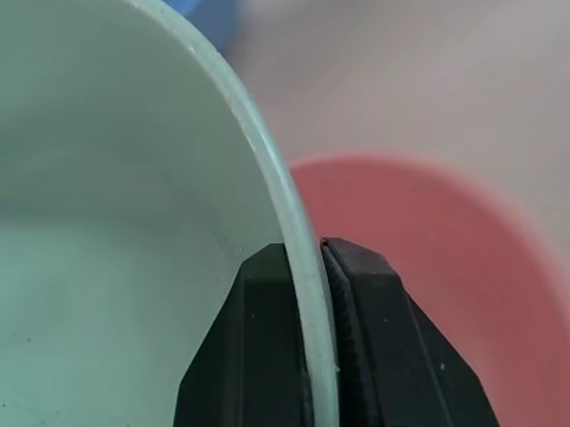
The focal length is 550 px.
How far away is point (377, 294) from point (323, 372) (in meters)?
0.012

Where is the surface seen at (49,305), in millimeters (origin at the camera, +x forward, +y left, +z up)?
(130, 57, -22)

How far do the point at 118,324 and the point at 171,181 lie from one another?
1.48 inches

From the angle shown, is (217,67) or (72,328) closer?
(217,67)

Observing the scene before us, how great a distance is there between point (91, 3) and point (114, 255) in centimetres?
6.1

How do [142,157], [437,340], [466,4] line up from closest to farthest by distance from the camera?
1. [437,340]
2. [142,157]
3. [466,4]

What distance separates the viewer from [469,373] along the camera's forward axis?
63mm

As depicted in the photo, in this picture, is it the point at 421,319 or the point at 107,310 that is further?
the point at 107,310

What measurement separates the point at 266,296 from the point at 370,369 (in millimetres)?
16

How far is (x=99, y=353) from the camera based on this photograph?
0.125 m

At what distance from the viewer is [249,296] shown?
2.74 inches

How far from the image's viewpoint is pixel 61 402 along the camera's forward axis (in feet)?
0.411

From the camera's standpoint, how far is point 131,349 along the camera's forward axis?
0.122m

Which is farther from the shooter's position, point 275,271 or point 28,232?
point 28,232

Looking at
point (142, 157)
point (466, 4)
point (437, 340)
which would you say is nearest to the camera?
point (437, 340)

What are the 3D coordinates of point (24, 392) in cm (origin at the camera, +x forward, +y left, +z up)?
(12.7, 6.2, -4.3)

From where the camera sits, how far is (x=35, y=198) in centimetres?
12.9

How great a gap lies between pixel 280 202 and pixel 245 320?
0.016m

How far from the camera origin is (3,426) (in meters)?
0.127

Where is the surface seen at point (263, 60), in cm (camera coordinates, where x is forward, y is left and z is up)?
(29.2, 1.2, 8.2)

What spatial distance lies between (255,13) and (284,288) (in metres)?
0.271

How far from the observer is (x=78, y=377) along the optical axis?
125mm

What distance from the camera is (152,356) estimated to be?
0.120m
